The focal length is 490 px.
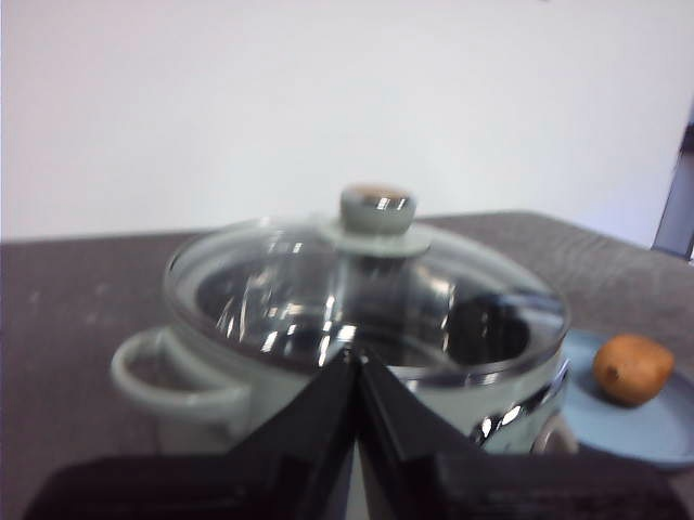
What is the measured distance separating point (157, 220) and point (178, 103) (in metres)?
0.18

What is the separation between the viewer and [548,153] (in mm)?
1070

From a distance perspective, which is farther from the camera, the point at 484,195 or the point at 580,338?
the point at 484,195

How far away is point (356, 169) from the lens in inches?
34.78

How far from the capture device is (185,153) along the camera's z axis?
744mm

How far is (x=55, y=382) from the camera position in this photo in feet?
1.29

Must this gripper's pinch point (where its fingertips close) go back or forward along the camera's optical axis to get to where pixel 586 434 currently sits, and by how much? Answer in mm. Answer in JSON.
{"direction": "forward", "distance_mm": 257}

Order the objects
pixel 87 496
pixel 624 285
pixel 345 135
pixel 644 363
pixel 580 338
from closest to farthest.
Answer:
pixel 87 496
pixel 644 363
pixel 580 338
pixel 624 285
pixel 345 135

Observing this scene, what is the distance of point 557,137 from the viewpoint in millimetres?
1065

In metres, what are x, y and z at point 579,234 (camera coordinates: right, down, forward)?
(0.422, -0.049, 0.931)

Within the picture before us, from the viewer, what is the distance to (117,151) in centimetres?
70.0

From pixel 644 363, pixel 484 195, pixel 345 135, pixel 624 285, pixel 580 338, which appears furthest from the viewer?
pixel 484 195

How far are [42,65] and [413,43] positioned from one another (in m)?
0.56

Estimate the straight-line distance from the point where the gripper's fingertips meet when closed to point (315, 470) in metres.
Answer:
0.06

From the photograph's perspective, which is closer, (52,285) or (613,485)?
(613,485)

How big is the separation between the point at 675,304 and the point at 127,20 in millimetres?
808

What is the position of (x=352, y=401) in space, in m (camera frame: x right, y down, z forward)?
(0.000, 0.032, 0.111)

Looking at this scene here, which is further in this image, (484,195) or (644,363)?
(484,195)

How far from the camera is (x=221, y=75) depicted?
2.374 feet

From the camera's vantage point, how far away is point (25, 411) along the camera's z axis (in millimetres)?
362

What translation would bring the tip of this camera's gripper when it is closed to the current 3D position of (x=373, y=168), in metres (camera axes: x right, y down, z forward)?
(0.034, -0.196, 0.766)

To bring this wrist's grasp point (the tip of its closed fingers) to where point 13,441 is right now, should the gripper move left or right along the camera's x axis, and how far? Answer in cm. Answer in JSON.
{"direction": "left", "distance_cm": 23.2}

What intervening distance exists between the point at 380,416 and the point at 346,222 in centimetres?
15.6

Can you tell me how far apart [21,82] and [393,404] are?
72.3 cm

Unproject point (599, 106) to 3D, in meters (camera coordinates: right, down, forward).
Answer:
(0.535, -0.338, 1.085)

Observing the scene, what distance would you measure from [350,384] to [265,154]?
0.73m

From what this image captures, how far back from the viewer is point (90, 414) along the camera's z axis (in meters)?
0.36
